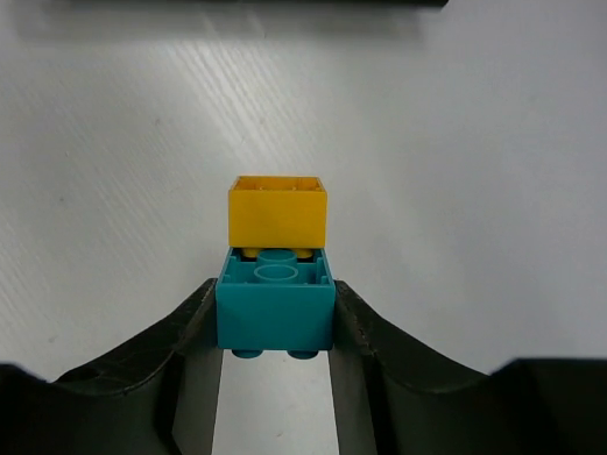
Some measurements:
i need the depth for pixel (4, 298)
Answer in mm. Pixel (4, 298) sits about 236 millimetres away.
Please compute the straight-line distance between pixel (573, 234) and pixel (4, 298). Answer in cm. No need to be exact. That's roughly 35 centimetres.
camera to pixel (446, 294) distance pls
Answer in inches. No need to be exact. Estimated at 12 inches.
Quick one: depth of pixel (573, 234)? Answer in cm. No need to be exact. Roughly 32 centimetres from the viewpoint.
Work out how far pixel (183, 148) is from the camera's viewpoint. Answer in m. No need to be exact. Approximately 0.26 metres.
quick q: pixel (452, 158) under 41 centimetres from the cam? Yes
